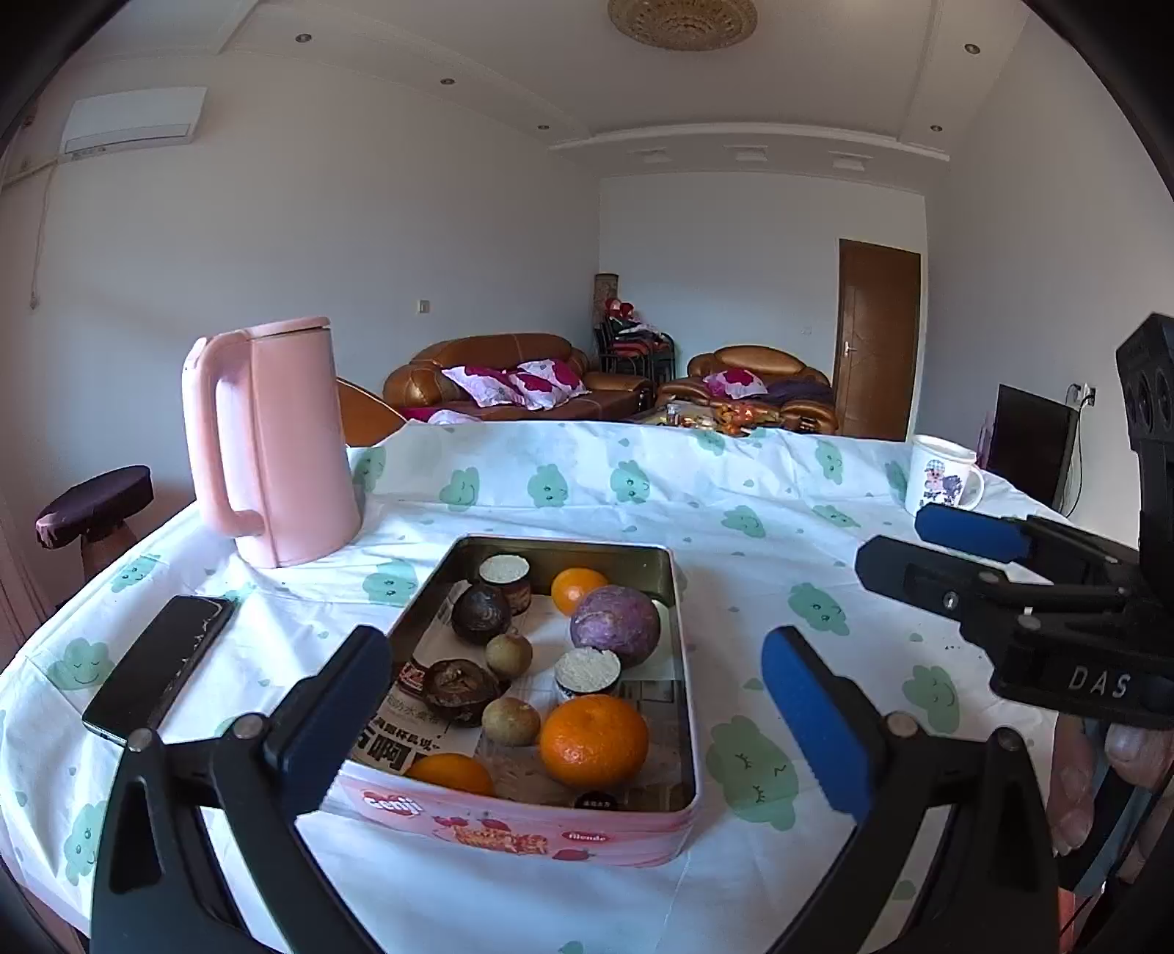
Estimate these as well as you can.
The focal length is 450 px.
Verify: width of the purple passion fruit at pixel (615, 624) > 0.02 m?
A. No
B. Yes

B

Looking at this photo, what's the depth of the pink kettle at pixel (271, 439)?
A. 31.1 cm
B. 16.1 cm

A

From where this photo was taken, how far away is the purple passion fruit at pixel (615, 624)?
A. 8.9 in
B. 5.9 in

A

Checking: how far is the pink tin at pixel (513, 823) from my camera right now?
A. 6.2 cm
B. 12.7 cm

B

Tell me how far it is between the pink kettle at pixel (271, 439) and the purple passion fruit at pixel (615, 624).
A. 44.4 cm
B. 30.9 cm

B

